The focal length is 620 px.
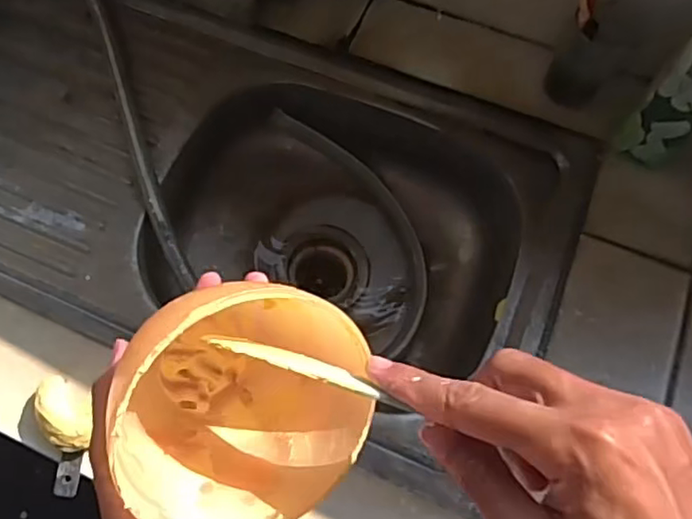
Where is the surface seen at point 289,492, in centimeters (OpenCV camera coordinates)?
(-2.8, 11.4, 30.3)

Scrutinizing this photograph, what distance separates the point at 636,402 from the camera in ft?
0.776

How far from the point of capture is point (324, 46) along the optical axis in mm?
707

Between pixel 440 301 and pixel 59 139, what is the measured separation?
17.83 inches

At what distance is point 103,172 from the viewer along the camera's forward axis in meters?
0.614

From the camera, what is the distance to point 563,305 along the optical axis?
61.3cm

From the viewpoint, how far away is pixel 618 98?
0.681m

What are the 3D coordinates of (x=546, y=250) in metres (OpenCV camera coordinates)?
(0.188, -0.008, 0.635)

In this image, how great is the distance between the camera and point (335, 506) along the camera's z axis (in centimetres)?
54.7

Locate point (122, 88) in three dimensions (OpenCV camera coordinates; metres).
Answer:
(-0.240, -0.184, 0.641)

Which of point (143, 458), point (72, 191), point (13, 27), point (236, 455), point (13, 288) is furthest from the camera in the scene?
point (13, 27)

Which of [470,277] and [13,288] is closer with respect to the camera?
[13,288]

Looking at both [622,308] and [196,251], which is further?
[196,251]

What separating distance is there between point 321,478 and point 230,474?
48 millimetres

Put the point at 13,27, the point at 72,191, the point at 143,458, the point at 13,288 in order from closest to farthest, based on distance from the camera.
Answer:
the point at 143,458 < the point at 13,288 < the point at 72,191 < the point at 13,27

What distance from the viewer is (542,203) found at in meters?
0.661

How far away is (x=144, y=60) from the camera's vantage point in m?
0.665

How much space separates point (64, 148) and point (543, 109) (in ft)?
1.676

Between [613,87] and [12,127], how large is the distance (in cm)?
62.6

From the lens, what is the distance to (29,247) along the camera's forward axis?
22.76 inches

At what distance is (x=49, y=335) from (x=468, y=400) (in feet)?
1.426

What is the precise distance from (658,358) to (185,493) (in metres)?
0.470
